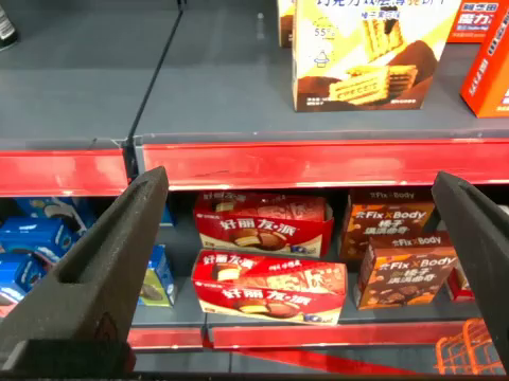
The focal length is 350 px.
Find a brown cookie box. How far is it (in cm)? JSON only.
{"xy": [408, 264], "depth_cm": 49.2}
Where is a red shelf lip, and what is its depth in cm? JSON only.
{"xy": [85, 173], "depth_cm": 27.4}
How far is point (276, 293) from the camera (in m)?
0.499
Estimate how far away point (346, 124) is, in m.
0.275
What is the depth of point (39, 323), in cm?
6.3
